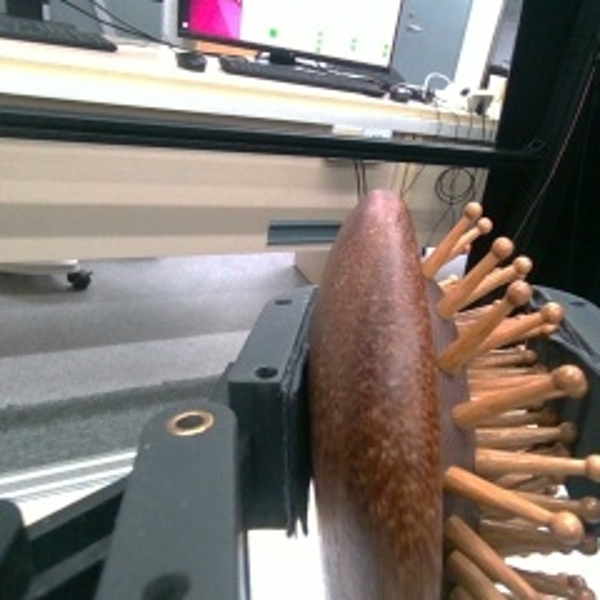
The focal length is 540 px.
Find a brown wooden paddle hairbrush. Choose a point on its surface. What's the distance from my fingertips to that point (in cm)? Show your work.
Where the fingertips would meet: pixel (417, 336), depth ≈ 11.4 cm
Brown wooden paddle hairbrush: pixel (393, 466), depth ≈ 6.9 cm
Forward = object depth − fingertip depth = 6.9 − 11.4 = -4.5 cm
Right of the fingertips ≈ -0.7 cm
Down from the fingertips ≈ 1.4 cm
Straight-line distance = √(forward² + right² + down²) = √((-4.5)² + (-0.7)² + 1.4²) = 4.8 cm
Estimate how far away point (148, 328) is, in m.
1.59
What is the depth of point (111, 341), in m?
1.50
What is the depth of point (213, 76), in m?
1.24
